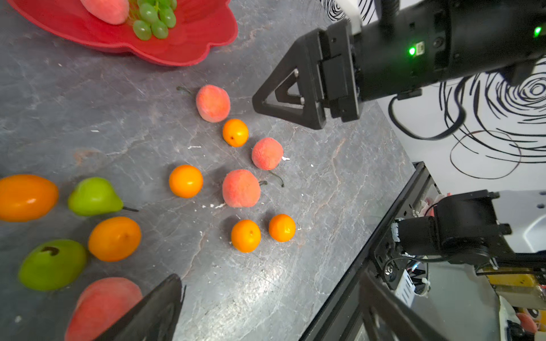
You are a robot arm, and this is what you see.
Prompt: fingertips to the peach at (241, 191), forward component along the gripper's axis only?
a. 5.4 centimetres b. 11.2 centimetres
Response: b. 11.2 centimetres

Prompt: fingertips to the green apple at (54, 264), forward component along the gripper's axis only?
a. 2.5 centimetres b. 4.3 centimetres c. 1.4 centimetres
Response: a. 2.5 centimetres

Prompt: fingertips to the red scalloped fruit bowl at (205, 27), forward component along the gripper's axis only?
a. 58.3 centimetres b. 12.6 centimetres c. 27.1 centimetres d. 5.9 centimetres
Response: c. 27.1 centimetres

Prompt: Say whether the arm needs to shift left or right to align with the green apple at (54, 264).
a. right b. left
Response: b. left

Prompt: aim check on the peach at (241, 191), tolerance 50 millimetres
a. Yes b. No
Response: a. Yes

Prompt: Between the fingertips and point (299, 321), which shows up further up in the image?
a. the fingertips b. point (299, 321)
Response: a. the fingertips

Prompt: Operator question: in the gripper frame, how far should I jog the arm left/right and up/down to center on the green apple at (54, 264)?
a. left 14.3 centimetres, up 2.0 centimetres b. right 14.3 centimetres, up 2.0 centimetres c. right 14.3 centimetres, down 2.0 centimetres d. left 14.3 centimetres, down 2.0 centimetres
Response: d. left 14.3 centimetres, down 2.0 centimetres

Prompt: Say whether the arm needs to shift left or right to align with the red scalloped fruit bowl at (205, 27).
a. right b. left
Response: b. left

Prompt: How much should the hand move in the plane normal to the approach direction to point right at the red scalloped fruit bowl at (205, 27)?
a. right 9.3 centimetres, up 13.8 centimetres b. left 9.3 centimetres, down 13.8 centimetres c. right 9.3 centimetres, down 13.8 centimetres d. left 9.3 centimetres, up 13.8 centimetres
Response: d. left 9.3 centimetres, up 13.8 centimetres

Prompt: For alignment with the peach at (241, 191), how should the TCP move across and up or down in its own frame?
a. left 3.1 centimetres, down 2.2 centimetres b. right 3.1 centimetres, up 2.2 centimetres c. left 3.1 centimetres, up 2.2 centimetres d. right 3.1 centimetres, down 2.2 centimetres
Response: a. left 3.1 centimetres, down 2.2 centimetres

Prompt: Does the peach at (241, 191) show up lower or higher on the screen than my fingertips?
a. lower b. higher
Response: b. higher

